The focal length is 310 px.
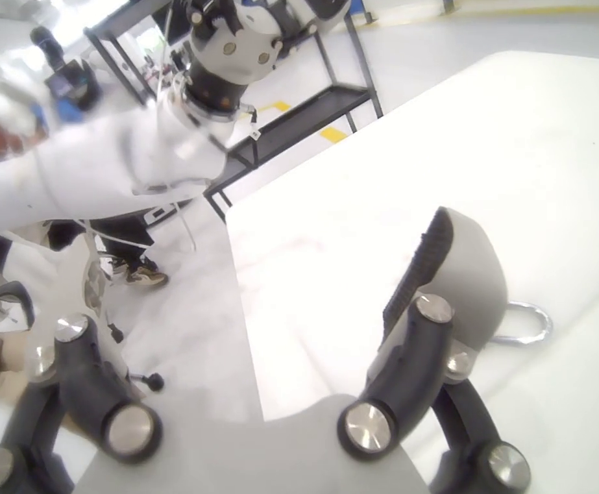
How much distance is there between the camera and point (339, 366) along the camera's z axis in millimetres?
294

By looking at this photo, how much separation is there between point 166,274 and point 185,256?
168mm

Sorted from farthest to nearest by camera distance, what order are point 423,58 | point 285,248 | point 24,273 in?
point 423,58, point 24,273, point 285,248

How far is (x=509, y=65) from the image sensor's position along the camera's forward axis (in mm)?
502

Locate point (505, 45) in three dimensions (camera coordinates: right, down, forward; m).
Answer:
(1.219, -1.184, 1.822)

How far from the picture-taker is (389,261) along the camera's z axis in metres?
0.352

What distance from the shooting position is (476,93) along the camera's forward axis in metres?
0.494

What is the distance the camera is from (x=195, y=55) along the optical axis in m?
0.248

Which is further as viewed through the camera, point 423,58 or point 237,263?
point 423,58

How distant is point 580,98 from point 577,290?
281mm

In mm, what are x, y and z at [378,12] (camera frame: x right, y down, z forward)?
(770, -2245, 2857)

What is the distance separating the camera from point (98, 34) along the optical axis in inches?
36.08

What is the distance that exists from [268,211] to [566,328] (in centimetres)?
39.9

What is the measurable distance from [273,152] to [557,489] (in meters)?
1.227

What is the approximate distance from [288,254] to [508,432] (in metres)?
0.283

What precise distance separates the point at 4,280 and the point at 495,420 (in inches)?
60.20

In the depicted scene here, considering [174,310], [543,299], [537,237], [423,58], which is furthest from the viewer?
[423,58]

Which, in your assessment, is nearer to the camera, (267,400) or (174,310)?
(267,400)

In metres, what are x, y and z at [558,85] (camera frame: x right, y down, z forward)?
(0.344, -0.213, 0.417)

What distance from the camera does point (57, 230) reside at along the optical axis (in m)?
1.341

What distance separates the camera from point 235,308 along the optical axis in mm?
1461

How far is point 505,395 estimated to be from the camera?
0.231 metres

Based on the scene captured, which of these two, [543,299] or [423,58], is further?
[423,58]
